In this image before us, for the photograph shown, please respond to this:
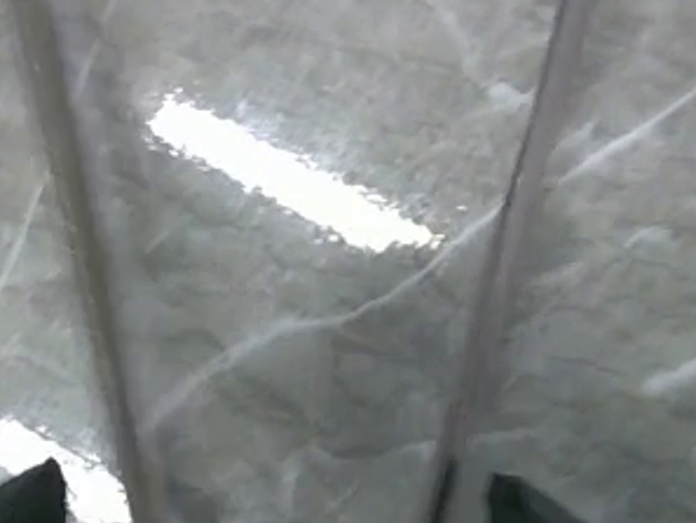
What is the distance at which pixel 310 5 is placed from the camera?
17.8cm

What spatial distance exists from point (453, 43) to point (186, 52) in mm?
50

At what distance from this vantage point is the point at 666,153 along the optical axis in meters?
0.17

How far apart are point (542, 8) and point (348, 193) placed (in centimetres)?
4.9

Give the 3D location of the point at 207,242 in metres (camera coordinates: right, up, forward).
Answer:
(-0.027, 0.003, 0.177)

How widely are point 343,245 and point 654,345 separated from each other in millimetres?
61

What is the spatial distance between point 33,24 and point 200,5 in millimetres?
33

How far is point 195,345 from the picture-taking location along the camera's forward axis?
17.6 cm

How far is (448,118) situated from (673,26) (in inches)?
1.72

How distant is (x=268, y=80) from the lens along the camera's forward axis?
0.18 m

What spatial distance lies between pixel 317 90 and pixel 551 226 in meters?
0.05

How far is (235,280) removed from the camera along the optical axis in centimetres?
17.7

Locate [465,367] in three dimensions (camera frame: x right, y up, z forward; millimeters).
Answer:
(22, -20, 174)

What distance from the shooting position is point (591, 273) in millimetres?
174

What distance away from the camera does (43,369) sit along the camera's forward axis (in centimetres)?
17.7

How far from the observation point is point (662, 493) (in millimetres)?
172

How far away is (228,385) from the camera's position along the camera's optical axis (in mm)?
176

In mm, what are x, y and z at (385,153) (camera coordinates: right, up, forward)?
(7, 20, 177)
